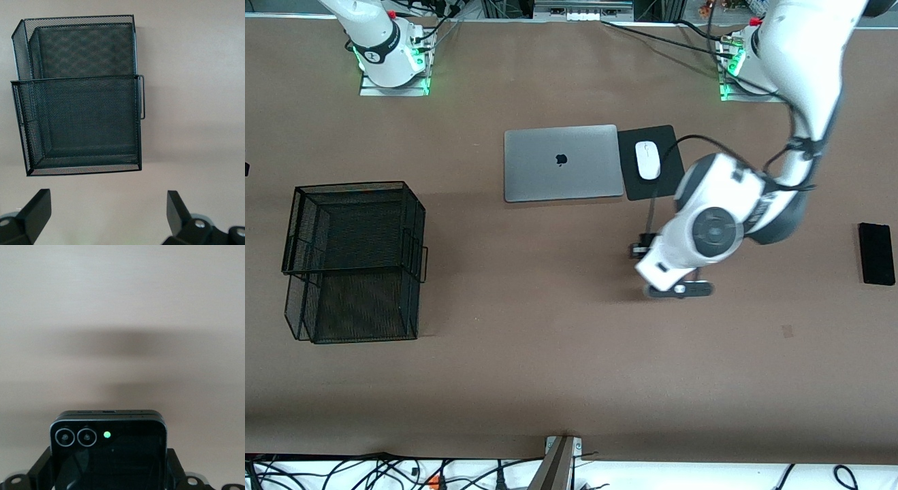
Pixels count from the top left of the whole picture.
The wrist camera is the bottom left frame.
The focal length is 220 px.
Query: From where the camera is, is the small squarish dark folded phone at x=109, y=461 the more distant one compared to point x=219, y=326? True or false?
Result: false
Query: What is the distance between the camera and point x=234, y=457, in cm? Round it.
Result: 30 cm
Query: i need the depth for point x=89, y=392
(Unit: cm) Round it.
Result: 26 cm
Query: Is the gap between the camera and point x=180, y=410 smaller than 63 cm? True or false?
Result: true
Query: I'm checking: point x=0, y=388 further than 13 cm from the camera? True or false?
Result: true
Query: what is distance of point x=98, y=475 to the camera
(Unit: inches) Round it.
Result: 5 in
